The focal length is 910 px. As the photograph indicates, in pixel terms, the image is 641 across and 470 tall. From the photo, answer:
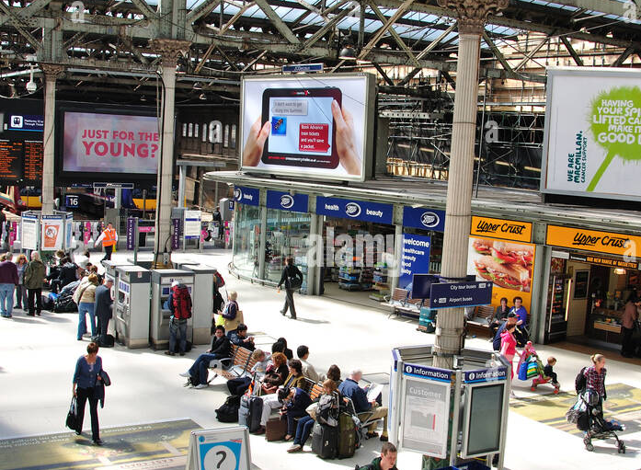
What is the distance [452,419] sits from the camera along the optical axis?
10999 millimetres

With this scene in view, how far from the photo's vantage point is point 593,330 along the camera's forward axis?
22967 millimetres

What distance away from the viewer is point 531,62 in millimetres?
39487

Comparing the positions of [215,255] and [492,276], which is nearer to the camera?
[492,276]

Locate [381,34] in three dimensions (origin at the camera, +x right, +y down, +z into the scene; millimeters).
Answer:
(1895, -6196, 28646)

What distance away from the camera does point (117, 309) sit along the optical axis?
19443 millimetres

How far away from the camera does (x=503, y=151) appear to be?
41529 mm

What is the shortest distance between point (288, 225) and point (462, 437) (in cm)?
1847

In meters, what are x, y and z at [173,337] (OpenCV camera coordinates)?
(-2.96, 2.06, 18.36)

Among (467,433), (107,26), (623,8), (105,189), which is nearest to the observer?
(467,433)

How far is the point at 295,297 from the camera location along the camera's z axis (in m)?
27.5

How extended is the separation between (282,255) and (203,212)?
21.1 m

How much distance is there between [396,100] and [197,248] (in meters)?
11.8

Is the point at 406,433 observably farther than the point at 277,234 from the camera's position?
No

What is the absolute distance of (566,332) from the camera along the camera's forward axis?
74.4 ft

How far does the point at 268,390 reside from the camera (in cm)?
1390

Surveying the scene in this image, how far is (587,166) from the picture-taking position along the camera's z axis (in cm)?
2227

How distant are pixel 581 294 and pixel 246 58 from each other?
2400 cm

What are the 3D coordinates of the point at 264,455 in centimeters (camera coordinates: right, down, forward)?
(-79, 309, 1262)

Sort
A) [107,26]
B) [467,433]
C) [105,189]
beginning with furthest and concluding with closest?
[105,189]
[107,26]
[467,433]

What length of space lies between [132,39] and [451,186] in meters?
28.0

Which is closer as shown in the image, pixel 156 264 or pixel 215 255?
pixel 156 264

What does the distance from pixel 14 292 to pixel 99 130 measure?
1570 cm
